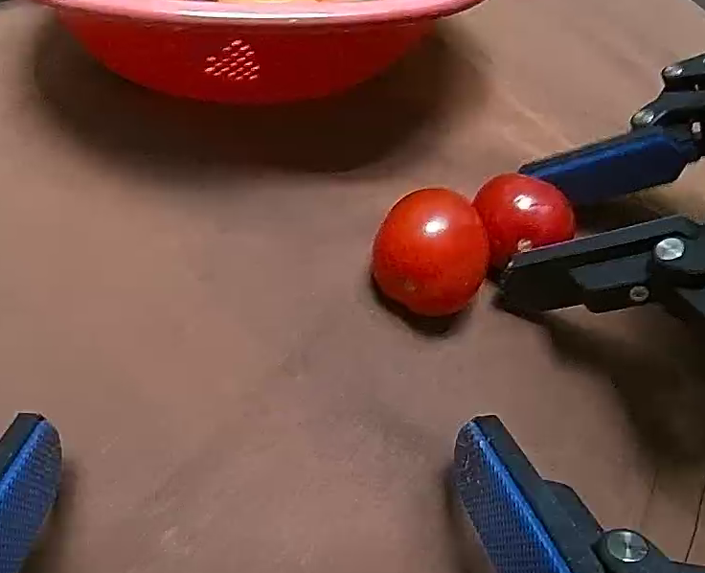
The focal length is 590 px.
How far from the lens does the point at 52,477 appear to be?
0.342ft

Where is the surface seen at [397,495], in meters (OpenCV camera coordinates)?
(0.012, 0.048, 0.131)

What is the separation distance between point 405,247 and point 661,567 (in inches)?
3.76

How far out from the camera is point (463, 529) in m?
0.128

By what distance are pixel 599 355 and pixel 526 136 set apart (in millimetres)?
93

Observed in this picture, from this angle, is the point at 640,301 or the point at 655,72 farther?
the point at 655,72

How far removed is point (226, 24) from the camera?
0.135m

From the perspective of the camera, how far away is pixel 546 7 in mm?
295

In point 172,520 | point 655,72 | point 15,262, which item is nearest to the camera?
point 172,520

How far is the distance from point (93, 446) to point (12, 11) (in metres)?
0.223

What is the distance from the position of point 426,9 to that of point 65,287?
12.6 centimetres

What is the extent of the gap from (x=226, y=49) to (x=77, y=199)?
64 millimetres

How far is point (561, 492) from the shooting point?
94mm

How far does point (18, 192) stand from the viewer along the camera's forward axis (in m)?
0.163

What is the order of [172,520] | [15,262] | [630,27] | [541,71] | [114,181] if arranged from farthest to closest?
[630,27] > [541,71] > [114,181] > [15,262] > [172,520]

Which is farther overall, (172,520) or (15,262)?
(15,262)

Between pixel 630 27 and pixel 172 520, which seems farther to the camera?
pixel 630 27

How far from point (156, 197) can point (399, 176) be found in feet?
0.256

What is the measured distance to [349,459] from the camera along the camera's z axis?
0.134 m

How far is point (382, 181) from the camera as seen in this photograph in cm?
18.8

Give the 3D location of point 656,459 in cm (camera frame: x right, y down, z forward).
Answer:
(8.7, 4.8, 14.6)

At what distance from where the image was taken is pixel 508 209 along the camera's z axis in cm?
16.0

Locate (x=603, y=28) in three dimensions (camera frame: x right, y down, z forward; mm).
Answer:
(149, -143, 294)
